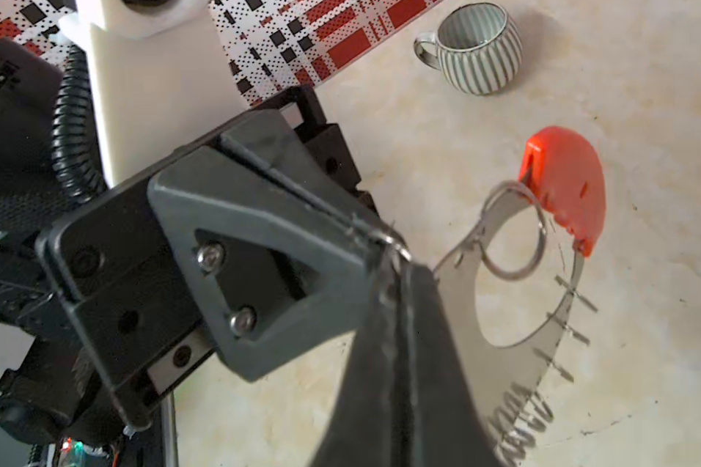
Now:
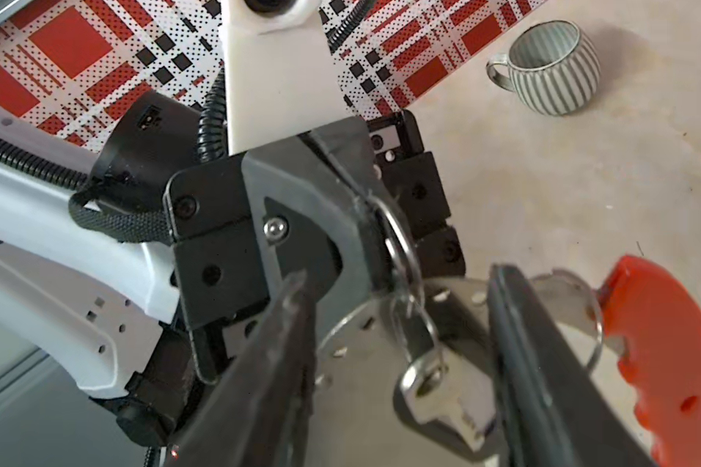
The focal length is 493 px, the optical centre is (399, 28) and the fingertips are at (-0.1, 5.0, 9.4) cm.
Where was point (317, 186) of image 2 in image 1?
[285, 217]
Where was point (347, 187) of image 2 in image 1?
[325, 214]
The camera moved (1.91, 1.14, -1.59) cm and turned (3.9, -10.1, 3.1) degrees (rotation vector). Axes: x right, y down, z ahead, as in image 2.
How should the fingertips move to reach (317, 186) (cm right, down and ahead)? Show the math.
Match in image 1: (285, 217)
Lens distortion: small
With the camera's turn undone = (285, 217) rotated by (-3.9, 10.1, -3.1) degrees = (383, 255)
Shift in y = 255 − 186 = 69 px
Pixels from centre = 255 − 28 = 227 px
Depth = (focal length × move down − pixels from centre × move ahead) ÷ shift = (493 × 1.14 − 227 × (-1.59)) ÷ 69 = (562.02 − (-360.93)) ÷ 69 = 922.95 ÷ 69 = 13.4 cm
Right of the camera ≈ -2.2 cm
Down from the camera ≈ 4.0 cm
Offset = (right, down, depth) − fingertips = (-2.2, 4.0, 13.4) − (-0.1, 5.0, 9.4) = (-2.1, -1.0, 4.0) cm
Is that point where the fingertips would close? no
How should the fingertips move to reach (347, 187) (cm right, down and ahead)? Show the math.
Match in image 1: (325, 214)
Lens distortion: small
With the camera's turn undone = (325, 214) rotated by (-3.9, 10.1, -3.1) degrees = (423, 253)
Shift in x = 423 − 347 = 76 px
Pixels from centre = 423 − 399 = 24 px
Depth = (focal length × move right − pixels from centre × move ahead) ÷ shift = (493 × 1.91 − 24 × (-1.59)) ÷ 76 = (941.63 − (-38.16)) ÷ 76 = 979.79 ÷ 76 = 12.9 cm
Right of the camera ≈ -1.4 cm
Down from the camera ≈ 3.9 cm
Offset = (right, down, depth) − fingertips = (-1.4, 3.9, 12.9) − (-0.1, 5.0, 9.4) = (-1.3, -1.1, 3.5) cm
Is that point where the fingertips would close? no
